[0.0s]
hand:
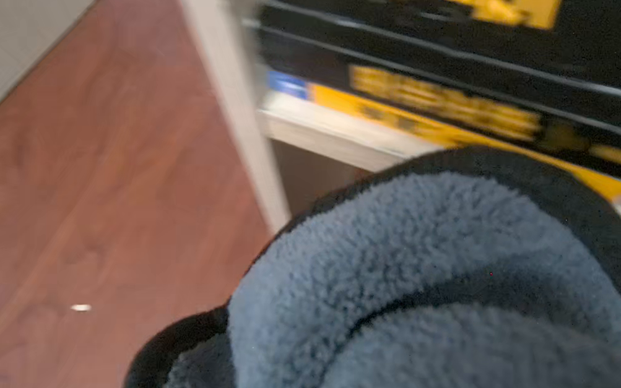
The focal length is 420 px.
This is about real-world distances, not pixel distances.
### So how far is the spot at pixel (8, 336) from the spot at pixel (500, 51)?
25.9 cm

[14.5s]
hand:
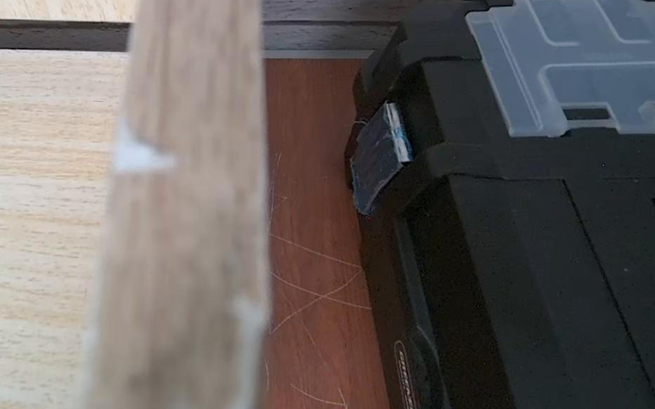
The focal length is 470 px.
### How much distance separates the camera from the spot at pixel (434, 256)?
28.6 cm

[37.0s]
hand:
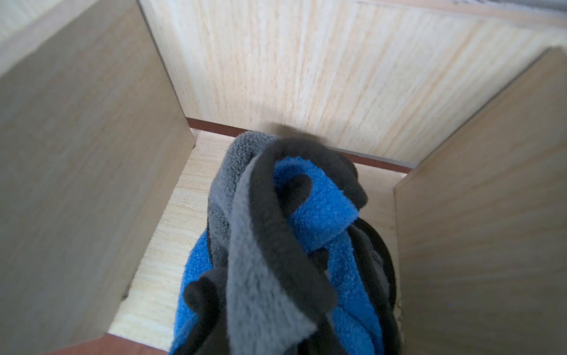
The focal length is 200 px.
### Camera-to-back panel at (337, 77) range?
10.2 cm

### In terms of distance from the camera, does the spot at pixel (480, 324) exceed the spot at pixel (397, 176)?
nope

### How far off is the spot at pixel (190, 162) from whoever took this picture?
17.1 cm

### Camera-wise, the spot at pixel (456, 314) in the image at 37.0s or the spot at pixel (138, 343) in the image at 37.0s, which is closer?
the spot at pixel (456, 314) in the image at 37.0s

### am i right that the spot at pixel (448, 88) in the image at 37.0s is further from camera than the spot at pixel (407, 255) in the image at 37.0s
nope

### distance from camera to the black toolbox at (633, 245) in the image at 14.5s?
26.1 cm

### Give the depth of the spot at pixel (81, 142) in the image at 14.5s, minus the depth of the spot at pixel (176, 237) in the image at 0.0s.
-10.3 cm

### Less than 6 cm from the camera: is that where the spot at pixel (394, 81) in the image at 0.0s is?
nope

